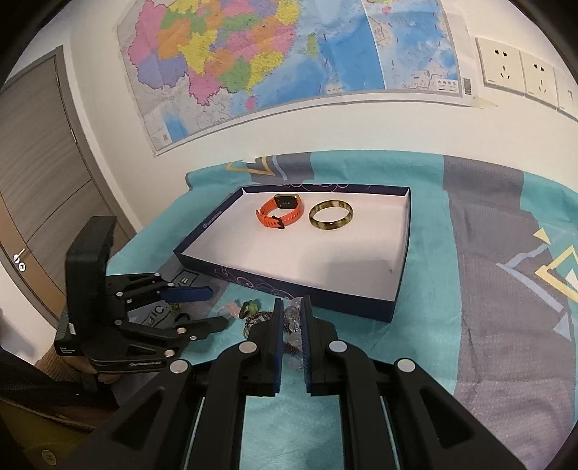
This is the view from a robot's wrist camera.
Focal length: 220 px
**what is distance of the spot at pixel (151, 183) to the camera
Write numbers in words.**
Eighty-three centimetres.

**The spot at pixel (131, 93) — depth? Write numbers in words.**
Forty-nine centimetres.

**Tell me whether the spot at pixel (216, 206) is closer to the camera than the spot at pixel (313, 431). Reply YES or NO.**
NO.

